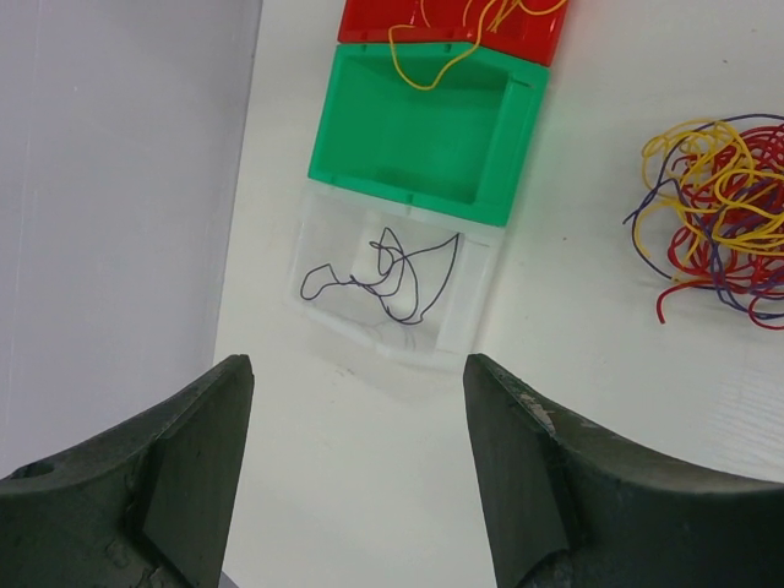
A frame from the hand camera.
The remaining forward travel before the fingers are even with the red bin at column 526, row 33 is 305 millimetres.
The side-to-side move that centers the gripper on the red bin is 121 millimetres to the right.
